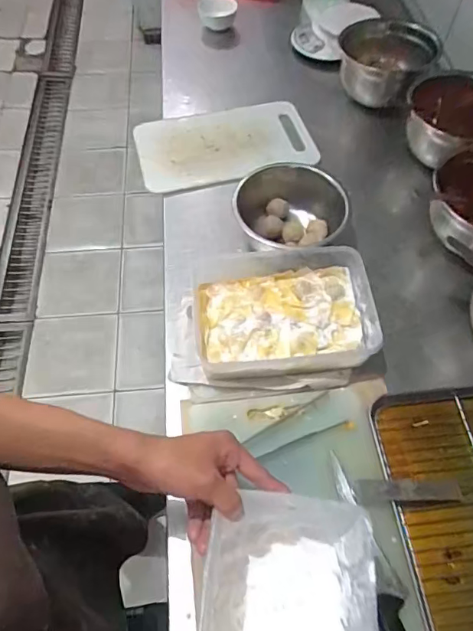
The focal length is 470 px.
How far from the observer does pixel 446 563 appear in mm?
518

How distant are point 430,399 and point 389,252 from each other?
265mm

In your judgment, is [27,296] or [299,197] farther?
[27,296]

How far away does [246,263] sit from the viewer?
0.669 m

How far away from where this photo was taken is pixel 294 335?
631mm

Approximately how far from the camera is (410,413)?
605 millimetres

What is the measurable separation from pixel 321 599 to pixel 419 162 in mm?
732

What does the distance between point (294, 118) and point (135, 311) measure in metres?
0.960

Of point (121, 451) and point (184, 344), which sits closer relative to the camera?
point (121, 451)

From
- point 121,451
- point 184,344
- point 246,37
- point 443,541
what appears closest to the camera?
point 121,451

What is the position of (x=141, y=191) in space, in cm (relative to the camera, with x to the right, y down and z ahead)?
(-40.1, -52.0, 196.2)

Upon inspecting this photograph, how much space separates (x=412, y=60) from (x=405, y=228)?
16.96 inches

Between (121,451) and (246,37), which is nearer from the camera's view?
(121,451)

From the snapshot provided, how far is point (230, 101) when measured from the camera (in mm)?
1088

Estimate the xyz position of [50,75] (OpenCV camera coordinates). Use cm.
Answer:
(-97.1, -125.5, 244.0)

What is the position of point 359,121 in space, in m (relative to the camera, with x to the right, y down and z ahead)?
(0.251, -0.397, 0.955)

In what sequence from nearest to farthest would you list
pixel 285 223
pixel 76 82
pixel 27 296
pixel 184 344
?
pixel 184 344, pixel 285 223, pixel 27 296, pixel 76 82

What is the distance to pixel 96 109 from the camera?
227.4 centimetres

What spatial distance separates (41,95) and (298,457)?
2.342 meters

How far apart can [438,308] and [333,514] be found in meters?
0.410

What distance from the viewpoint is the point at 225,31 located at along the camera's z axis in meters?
1.087

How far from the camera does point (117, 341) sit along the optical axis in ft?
5.464

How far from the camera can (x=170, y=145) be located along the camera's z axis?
0.895 m
